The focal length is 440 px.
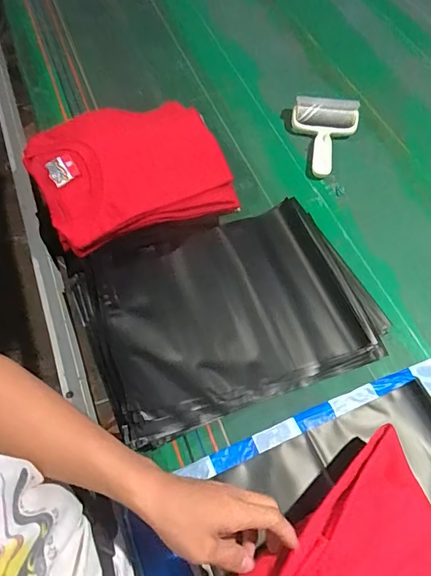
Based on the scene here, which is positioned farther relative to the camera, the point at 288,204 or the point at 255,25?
the point at 255,25

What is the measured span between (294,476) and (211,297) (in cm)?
25.9

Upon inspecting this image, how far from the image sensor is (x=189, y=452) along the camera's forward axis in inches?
22.00

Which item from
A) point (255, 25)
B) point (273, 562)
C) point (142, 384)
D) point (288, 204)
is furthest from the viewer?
point (255, 25)

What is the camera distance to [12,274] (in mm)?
1662

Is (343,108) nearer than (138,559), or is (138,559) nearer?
(138,559)

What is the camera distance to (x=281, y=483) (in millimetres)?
533

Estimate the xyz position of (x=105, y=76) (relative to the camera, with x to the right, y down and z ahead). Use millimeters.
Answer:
(-308, -594, 1218)

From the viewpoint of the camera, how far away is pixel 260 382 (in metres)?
0.59

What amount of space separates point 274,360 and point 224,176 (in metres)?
0.30

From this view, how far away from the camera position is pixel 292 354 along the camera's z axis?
1.961 ft

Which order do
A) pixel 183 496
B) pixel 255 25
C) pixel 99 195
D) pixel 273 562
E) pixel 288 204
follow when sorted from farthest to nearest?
pixel 255 25
pixel 288 204
pixel 99 195
pixel 273 562
pixel 183 496

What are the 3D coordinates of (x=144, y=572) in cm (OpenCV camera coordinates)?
(-7.9, 31.2, 49.0)

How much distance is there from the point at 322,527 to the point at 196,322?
294 mm

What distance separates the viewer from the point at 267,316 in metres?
0.62

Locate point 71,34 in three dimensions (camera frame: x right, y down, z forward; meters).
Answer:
(-0.382, -0.671, 1.146)

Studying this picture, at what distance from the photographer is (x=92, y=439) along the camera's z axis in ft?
1.36

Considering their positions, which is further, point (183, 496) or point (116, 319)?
point (116, 319)

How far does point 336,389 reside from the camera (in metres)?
0.58

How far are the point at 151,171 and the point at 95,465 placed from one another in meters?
0.42

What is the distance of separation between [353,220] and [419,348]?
0.23 m

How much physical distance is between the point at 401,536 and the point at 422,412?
150mm

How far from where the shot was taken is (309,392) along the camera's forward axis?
1.905 feet
